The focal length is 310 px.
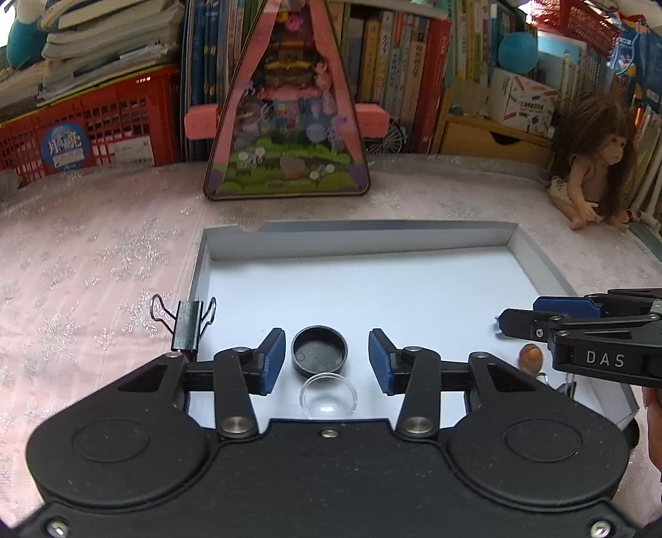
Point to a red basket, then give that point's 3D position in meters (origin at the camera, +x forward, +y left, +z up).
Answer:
(83, 133), at (0.301, 0.345, 0.180)

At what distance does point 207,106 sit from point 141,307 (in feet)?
0.776

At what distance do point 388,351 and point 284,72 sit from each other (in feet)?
0.898

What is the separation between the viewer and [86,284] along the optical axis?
20.5cm

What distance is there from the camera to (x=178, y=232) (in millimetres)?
267

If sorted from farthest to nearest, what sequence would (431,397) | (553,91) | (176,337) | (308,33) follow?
(553,91)
(308,33)
(176,337)
(431,397)

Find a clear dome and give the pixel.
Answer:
(328, 395)

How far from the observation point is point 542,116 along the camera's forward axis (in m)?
0.409

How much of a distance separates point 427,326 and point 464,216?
18.6 centimetres

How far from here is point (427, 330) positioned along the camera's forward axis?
0.212m

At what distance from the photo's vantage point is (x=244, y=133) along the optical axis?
0.289 m

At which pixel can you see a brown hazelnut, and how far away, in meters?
(531, 357), 0.183 meters

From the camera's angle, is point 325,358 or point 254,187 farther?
point 254,187

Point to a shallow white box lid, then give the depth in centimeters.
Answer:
(414, 236), 26.4 centimeters

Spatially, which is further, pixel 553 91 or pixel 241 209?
pixel 553 91

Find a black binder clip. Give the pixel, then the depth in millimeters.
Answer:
[186,323], 156 millimeters

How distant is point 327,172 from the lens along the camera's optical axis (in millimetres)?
329

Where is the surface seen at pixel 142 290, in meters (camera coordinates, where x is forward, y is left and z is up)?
(0.211, 0.146, -0.023)

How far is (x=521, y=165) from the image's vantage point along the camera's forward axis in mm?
445

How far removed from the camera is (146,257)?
0.238 m

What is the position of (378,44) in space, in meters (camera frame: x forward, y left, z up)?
(0.359, -0.071, 0.310)

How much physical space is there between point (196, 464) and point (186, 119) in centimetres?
34.0

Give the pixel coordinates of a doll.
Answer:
(592, 166)
